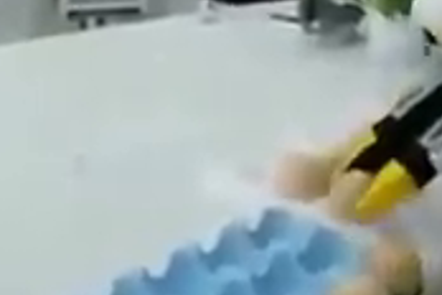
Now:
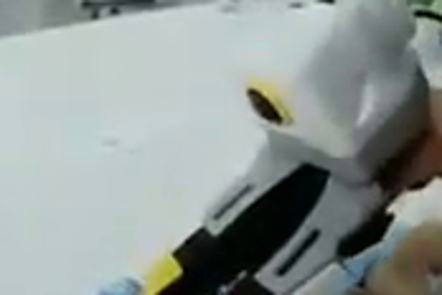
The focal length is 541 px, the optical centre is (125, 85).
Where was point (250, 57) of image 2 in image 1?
[230, 69]
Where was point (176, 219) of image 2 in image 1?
[143, 239]
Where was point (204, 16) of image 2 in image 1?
[187, 27]
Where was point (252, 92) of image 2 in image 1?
moved
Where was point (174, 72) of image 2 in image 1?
[148, 85]
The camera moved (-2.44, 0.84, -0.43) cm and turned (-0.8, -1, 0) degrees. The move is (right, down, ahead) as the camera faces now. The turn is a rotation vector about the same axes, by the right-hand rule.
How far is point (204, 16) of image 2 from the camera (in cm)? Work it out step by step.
Same point in image 1: (187, 27)
Lens distortion: small
Corrected for the turn = (187, 27) rotated by (0.8, 1, 0) degrees = (197, 19)
Shift in x = 197 − 204 = -7 px, too small to triangulate
Estimated depth ≈ 123.4 cm
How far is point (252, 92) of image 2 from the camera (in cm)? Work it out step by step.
Same point in image 1: it moved, so can't triangulate
Estimated depth ≈ 23.5 cm
